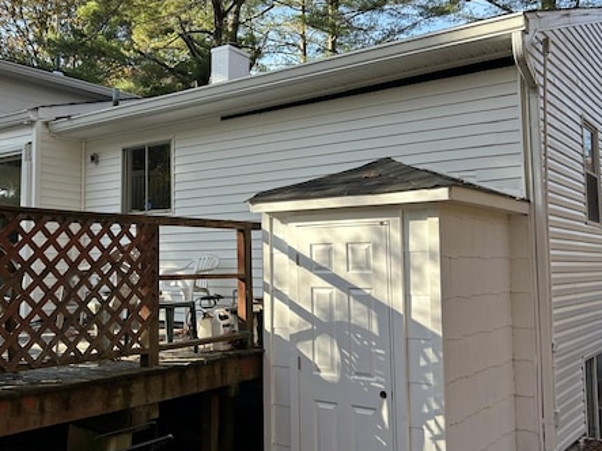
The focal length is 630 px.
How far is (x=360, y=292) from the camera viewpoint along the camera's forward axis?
15.7 ft

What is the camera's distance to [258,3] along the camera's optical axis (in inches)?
731

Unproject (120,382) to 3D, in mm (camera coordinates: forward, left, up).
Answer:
(4308, 1260, -1093)

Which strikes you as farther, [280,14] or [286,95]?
[280,14]

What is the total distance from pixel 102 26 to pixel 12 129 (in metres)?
9.93

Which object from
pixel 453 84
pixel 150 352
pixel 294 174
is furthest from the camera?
pixel 294 174

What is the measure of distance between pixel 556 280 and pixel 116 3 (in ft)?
49.0

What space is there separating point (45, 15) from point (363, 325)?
2229 centimetres

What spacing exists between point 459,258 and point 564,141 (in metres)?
2.47

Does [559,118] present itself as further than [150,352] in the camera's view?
Yes

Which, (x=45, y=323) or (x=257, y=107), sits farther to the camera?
(x=257, y=107)

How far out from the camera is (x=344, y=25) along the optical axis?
17.6m

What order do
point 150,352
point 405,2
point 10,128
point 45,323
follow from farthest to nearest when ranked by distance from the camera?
point 405,2 > point 10,128 > point 150,352 > point 45,323

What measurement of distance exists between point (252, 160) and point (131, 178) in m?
2.09

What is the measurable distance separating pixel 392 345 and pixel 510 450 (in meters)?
1.78

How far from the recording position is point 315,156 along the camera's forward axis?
6.98 metres

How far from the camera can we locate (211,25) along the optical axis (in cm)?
1824

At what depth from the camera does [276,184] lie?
7.26m

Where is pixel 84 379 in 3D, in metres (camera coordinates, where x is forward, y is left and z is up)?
(4.10, 1.44, -1.03)

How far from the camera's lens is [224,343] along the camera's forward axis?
5482 millimetres

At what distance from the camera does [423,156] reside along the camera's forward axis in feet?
20.4

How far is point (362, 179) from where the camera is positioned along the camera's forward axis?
506 centimetres

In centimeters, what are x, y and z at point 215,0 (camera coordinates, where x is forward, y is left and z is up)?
(1785, 249, 653)
